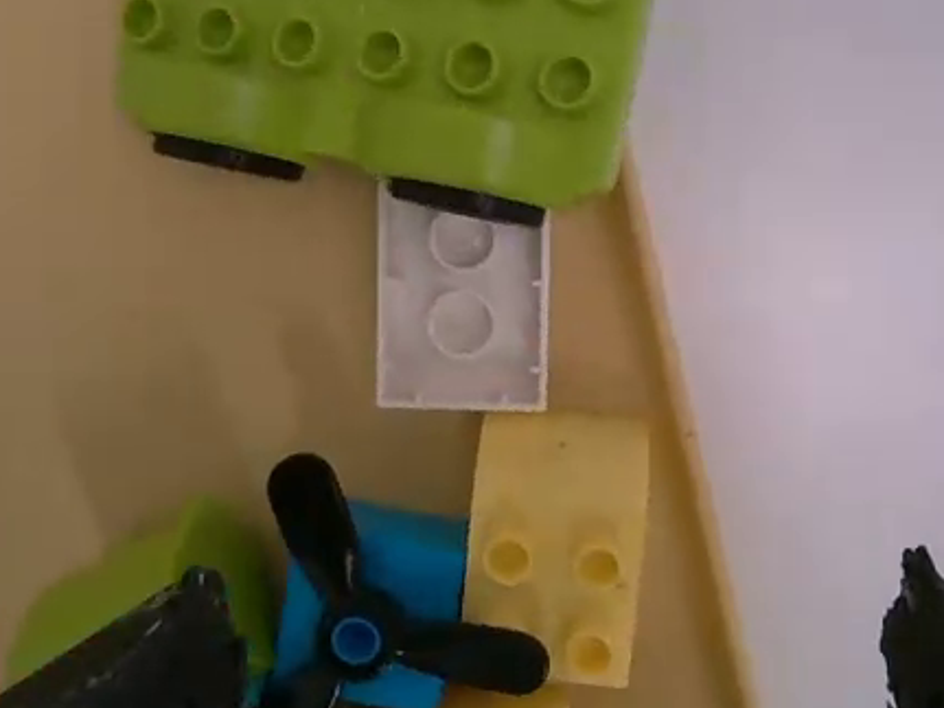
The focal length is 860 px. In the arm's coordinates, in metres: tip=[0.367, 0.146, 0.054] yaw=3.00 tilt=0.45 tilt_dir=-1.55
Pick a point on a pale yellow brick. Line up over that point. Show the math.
Pale yellow brick: pixel (568, 531)
Going straight down, the gripper lands at: (581, 492)
Error right in the picture ≈ -0.003 m
Error up in the picture ≈ -0.007 m
Picture right, in the arm's axes = (cos(yaw), sin(yaw)) = (cos(3.00), sin(3.00)) = (-0.990, 0.141)
Picture up, in the arm's axes = (-sin(yaw), cos(yaw)) = (-0.141, -0.990)
Move = error right × picture right + error up × picture up = -0.003 × (-0.990, 0.141) + (-0.007) × (-0.141, -0.990) = (0.004, 0.007) m
Target = tip + move = (0.367, 0.146) + (0.004, 0.007) = (0.371, 0.153) m
Length of the move = √(0.004² + 0.007²) = 0.008 m
Lined up before the move (within 0.02 m)? 0.008 < 0.02, so yes
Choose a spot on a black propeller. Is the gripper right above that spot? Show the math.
Black propeller: pixel (358, 638)
Going straight down, the gripper lands at: (581, 492)
Error right in the picture ≈ -0.040 m
Error up in the picture ≈ -0.025 m
Picture right, in the arm's axes = (cos(yaw), sin(yaw)) = (cos(3.00), sin(3.00)) = (-0.990, 0.141)
Picture up, in the arm's axes = (-sin(yaw), cos(yaw)) = (-0.141, -0.990)
Move = error right × picture right + error up × picture up = -0.040 × (-0.990, 0.141) + (-0.025) × (-0.141, -0.990) = (0.043, 0.019) m
Target = tip + move = (0.367, 0.146) + (0.043, 0.019) = (0.410, 0.165) m
Length of the move = √(0.043² + 0.019²) = 0.047 m
Lined up (within 0.02 m)? 0.047 ≥ 0.02, so no
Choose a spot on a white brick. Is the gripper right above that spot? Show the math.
White brick: pixel (461, 314)
Going straight down, the gripper lands at: (581, 492)
Error right in the picture ≈ -0.024 m
Error up in the picture ≈ 0.032 m
Picture right, in the arm's axes = (cos(yaw), sin(yaw)) = (cos(3.00), sin(3.00)) = (-0.990, 0.141)
Picture up, in the arm's axes = (-sin(yaw), cos(yaw)) = (-0.141, -0.990)
Move = error right × picture right + error up × picture up = -0.024 × (-0.990, 0.141) + 0.032 × (-0.141, -0.990) = (0.019, -0.035) m
Target = tip + move = (0.367, 0.146) + (0.019, -0.035) = (0.386, 0.111) m
Length of the move = √(0.019² + (-0.035)²) = 0.040 m
Lined up (within 0.02 m)? 0.040 ≥ 0.02, so no
